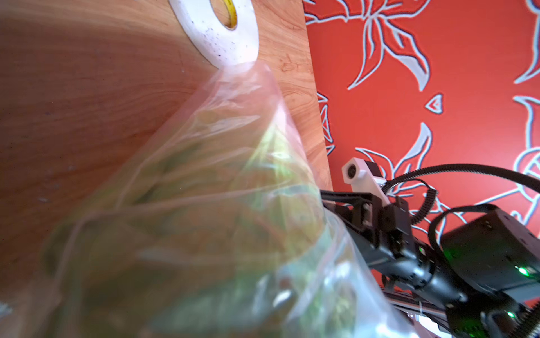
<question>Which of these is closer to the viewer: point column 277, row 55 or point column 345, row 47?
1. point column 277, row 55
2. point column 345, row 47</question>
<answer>1</answer>
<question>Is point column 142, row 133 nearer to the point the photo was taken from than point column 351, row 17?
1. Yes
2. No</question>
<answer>1</answer>
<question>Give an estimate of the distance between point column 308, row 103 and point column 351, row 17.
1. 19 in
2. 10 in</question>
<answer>2</answer>
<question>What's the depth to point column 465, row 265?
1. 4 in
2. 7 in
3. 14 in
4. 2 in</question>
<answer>2</answer>
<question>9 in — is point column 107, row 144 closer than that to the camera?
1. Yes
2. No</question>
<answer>1</answer>
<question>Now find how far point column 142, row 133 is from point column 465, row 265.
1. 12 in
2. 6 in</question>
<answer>1</answer>
